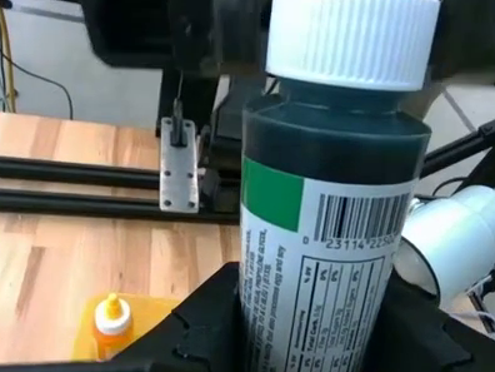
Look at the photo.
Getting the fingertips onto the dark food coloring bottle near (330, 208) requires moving 0.00 m right, 0.03 m up and 0.03 m back.
